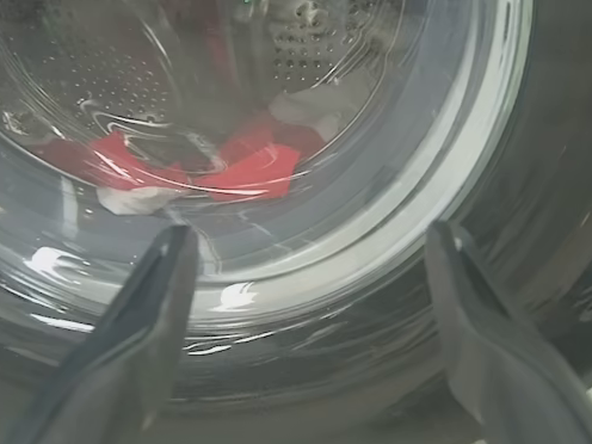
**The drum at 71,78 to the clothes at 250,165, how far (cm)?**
~12.2 cm

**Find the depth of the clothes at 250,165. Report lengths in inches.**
~15.1 in

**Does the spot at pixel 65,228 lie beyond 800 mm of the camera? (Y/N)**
N

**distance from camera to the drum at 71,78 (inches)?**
~13.8 in

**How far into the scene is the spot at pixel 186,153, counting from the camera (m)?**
~0.383 m

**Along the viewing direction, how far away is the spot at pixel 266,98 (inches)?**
~14.2 in

